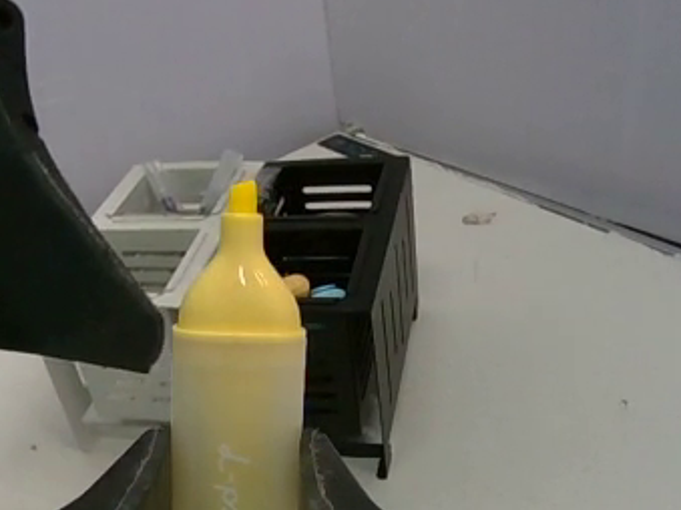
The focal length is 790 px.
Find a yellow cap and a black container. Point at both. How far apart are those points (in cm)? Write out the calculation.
Yellow cap: pixel (240, 298), depth ≈ 13.2 cm
Black container: pixel (360, 243), depth ≈ 48.9 cm
Offset across the image ≈ 8.8 cm
Depth offset = 48.9 - 13.2 = 35.7 cm
Straight-line distance = √(offset across the image² + depth offset²) = √(8.8² + 35.7²) = 36.8 cm
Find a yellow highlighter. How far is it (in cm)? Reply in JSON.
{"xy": [240, 338], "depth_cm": 13.2}
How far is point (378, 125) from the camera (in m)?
0.92
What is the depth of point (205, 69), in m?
0.84
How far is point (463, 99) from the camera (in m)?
0.80
